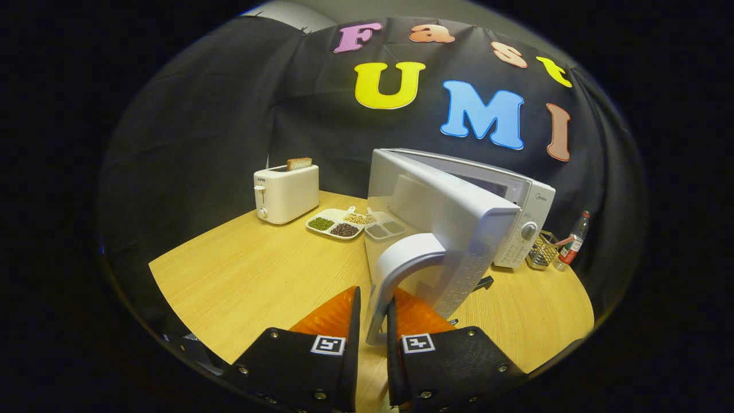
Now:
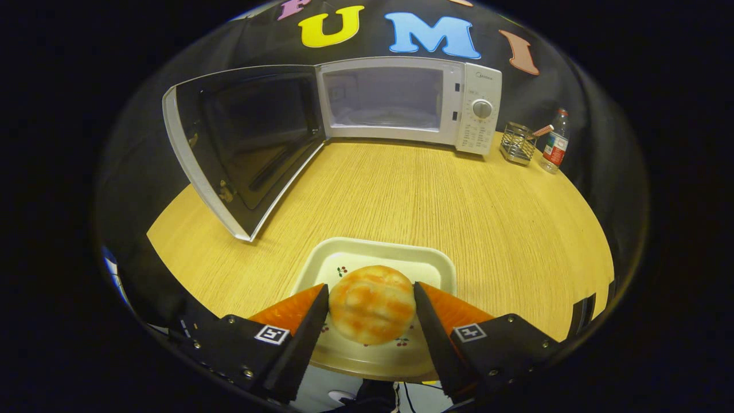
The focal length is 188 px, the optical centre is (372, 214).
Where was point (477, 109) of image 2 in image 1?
[525, 232]
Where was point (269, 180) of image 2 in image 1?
hidden
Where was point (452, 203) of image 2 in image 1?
[493, 324]
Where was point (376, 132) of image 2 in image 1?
hidden
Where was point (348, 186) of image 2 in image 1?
hidden
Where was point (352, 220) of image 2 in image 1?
hidden
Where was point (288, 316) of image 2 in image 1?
on the gripper
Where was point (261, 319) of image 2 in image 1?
on the gripper
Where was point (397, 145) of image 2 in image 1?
hidden
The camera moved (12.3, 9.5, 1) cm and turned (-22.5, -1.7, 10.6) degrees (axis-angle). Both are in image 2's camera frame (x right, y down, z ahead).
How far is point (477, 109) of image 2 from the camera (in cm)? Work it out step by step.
Match in image 1: (525, 232)
Lens distortion: too large to triangulate
Depth ≈ 26.1 cm
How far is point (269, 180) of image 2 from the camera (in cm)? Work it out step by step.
Match in image 1: hidden, so can't triangulate
Depth ≈ 23.2 cm
